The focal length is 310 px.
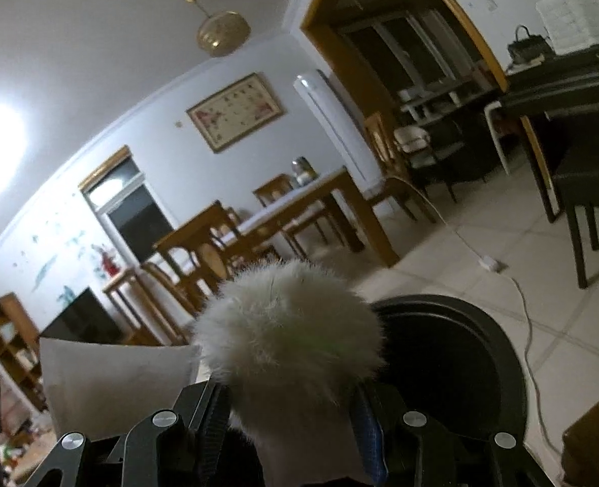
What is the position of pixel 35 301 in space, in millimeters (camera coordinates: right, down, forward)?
(-3580, 652, 3106)

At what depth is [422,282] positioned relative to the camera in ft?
5.881

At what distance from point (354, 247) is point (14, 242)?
439.4cm

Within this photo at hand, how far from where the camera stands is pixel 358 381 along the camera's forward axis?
0.310 ft

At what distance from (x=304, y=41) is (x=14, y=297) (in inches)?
206.99

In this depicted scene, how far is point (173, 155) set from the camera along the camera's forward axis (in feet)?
11.608

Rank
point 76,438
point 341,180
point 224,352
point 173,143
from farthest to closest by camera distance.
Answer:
point 173,143, point 341,180, point 224,352, point 76,438

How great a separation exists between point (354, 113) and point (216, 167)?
1.814 meters

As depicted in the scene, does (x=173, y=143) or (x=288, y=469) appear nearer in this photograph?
(x=288, y=469)

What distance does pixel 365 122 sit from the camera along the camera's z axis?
2.692 metres

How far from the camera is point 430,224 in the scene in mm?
2513

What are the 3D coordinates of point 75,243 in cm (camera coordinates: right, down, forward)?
(-281.8, -9.7, 326.1)

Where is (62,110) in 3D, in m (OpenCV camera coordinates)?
(-2.480, -1.542, 2.447)

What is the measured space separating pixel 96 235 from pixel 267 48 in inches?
128.92

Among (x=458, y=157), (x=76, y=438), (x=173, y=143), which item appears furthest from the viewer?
(x=173, y=143)

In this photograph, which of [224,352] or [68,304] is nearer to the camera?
[224,352]

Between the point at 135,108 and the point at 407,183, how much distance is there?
330.6cm

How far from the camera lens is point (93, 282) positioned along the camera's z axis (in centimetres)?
334.5

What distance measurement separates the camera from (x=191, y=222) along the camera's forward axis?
1.608 m

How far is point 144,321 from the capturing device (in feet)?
10.902

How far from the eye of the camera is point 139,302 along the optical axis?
10.882ft

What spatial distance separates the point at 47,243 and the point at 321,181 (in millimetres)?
3573
